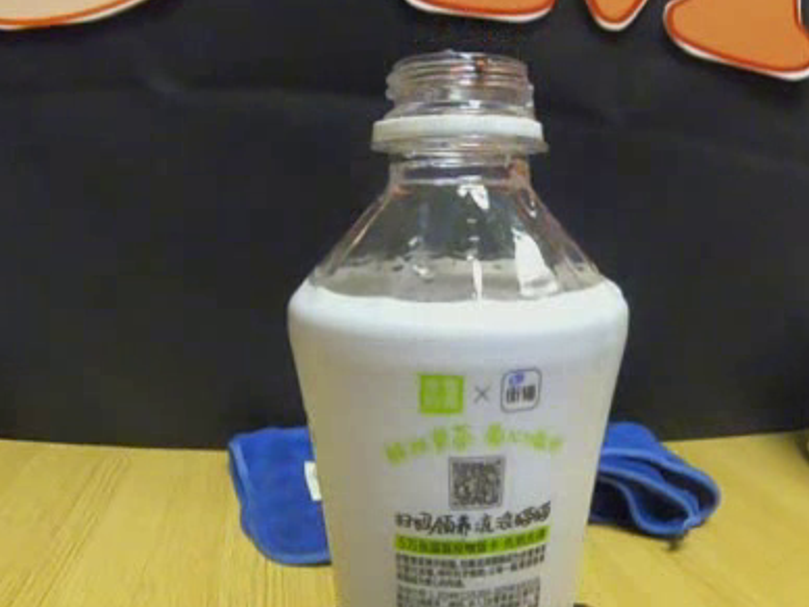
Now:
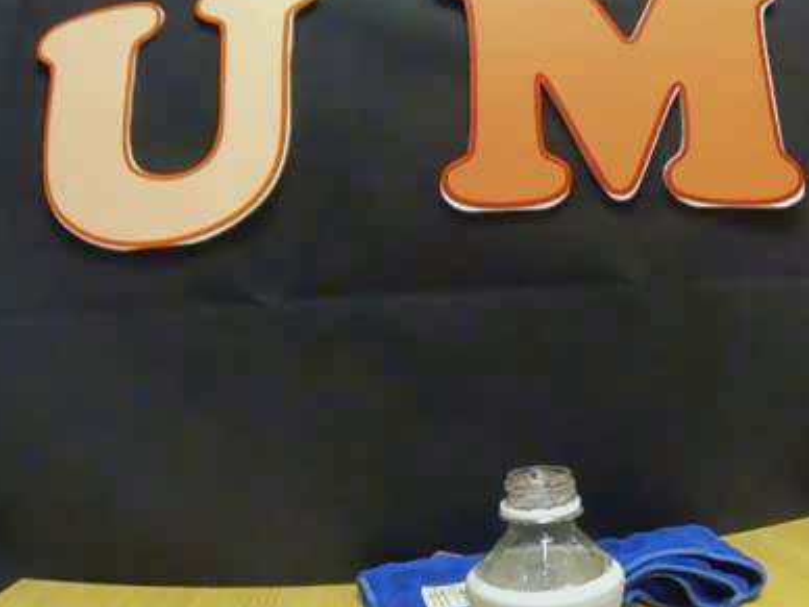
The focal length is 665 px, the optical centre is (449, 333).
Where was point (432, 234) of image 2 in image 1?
[377, 33]
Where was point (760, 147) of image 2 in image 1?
[775, 11]
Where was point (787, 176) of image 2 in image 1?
[800, 48]
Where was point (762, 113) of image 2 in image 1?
out of view
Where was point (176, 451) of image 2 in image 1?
[31, 274]
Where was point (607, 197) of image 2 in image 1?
[595, 23]
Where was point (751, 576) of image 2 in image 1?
[703, 495]
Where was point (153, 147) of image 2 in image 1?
out of view
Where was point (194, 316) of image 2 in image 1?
[76, 109]
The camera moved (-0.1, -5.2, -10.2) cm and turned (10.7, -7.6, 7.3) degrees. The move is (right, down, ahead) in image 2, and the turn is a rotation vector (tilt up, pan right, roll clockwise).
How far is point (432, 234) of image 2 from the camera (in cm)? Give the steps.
Match in image 1: (377, 33)
Lens distortion: too large to triangulate
Depth by eye ~ 56.0 cm
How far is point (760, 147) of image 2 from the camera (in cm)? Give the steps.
Match in image 1: (775, 11)
Lens distortion: too large to triangulate
Depth by eye ~ 56.5 cm
